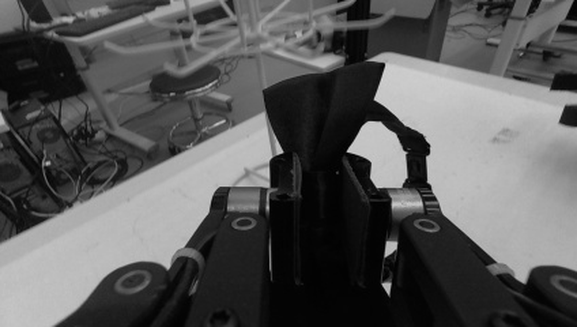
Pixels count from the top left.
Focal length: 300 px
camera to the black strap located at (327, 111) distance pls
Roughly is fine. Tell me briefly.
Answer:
It's roughly 10 centimeters from the lens.
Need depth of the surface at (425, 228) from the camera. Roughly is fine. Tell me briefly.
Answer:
About 7 centimeters.
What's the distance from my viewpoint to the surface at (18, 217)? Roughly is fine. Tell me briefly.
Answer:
119 centimeters, roughly.
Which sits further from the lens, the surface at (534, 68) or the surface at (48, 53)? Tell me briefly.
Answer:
That would be the surface at (48, 53).
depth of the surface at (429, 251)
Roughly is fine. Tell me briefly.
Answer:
Close to 6 centimeters.
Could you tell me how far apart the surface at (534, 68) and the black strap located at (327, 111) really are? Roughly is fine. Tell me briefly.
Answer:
~231 centimeters
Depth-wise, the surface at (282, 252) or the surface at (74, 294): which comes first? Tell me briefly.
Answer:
The surface at (282, 252), I think.
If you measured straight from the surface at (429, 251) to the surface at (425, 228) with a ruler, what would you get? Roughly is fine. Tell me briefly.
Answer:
approx 1 centimeter
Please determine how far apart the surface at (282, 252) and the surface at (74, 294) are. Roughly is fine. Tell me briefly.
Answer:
Estimated: 32 centimeters.
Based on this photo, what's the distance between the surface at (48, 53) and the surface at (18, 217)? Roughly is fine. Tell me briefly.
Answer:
Approximately 147 centimeters.
